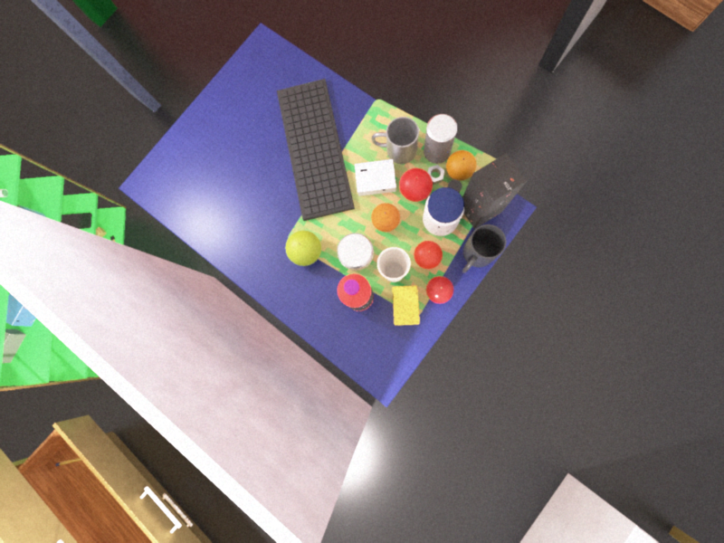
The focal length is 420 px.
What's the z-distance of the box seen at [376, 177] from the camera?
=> approximately 101.0 centimeters
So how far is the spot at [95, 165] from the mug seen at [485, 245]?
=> approximately 195.2 centimeters
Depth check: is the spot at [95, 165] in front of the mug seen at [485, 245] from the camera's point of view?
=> no
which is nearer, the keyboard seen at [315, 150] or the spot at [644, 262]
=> the keyboard seen at [315, 150]
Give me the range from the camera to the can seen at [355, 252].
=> approximately 97.8 centimeters
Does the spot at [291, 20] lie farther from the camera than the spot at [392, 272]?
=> yes
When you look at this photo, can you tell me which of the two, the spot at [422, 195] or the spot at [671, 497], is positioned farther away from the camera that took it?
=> the spot at [671, 497]
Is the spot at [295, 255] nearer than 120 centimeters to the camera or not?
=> yes
